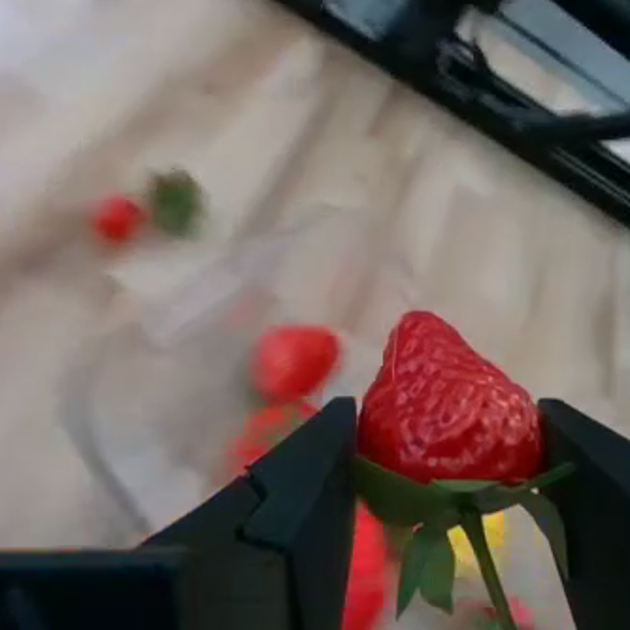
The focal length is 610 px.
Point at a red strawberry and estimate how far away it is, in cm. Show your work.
Position in the image: (447, 423)
Opposite edges: (376, 377), (542, 445)
Size in pixels = √((542 − 376)² + (445 − 377)²) = 179 px
Physical size ≈ 2.8 cm
Depth = focal length × physical size / size in pixels = 610 × 2.8 / 179 = 9.5 cm
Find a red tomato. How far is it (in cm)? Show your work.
Position in the image: (297, 351)
Opposite edges: (253, 363), (334, 363)
Size in pixels = 334 − 253 = 81 px
Physical size ≈ 4.3 cm
Depth = focal length × physical size / size in pixels = 610 × 4.3 / 81 = 32.4 cm
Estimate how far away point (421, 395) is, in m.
0.09
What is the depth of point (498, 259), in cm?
50.1
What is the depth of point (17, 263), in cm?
32.0
